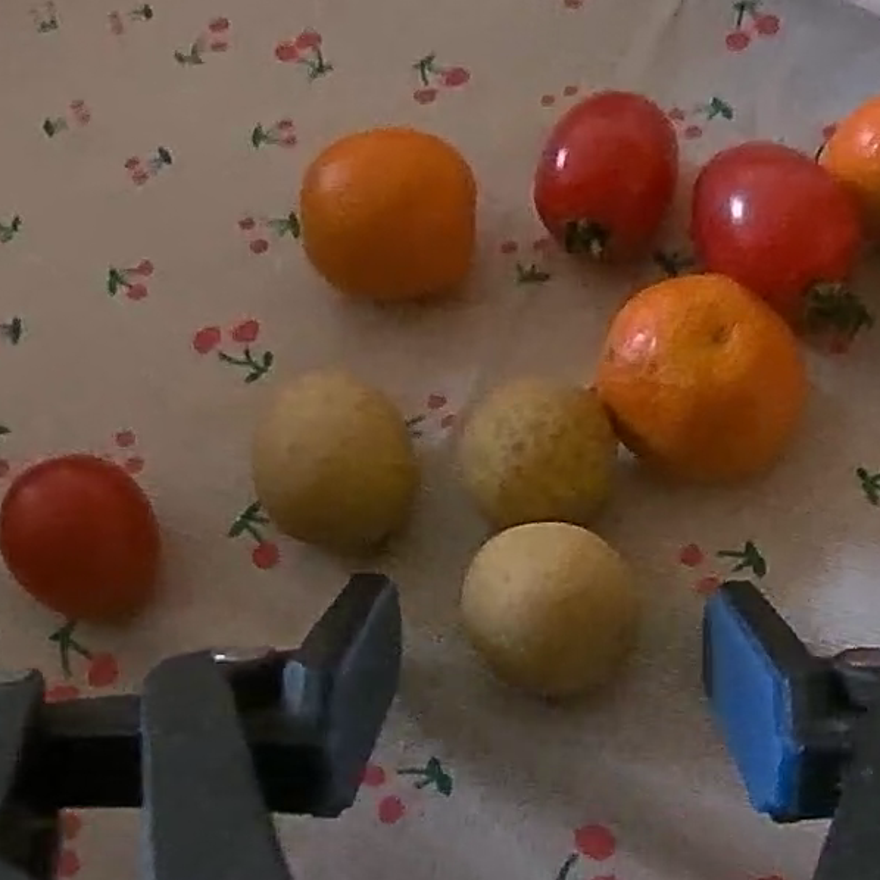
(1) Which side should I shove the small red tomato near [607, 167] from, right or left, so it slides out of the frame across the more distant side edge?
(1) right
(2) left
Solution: 1
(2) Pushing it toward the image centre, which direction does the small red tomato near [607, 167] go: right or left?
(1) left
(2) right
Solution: 1
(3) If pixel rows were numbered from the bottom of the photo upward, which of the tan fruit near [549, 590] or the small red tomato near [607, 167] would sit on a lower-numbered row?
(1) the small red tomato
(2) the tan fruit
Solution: 2
